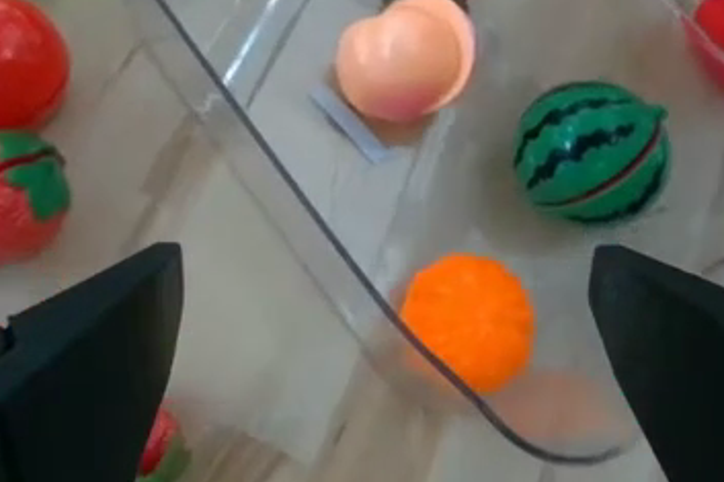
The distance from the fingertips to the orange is 0.144 metres.
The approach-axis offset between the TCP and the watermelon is 0.144 metres.
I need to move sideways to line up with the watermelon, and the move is 0.090 metres to the right.
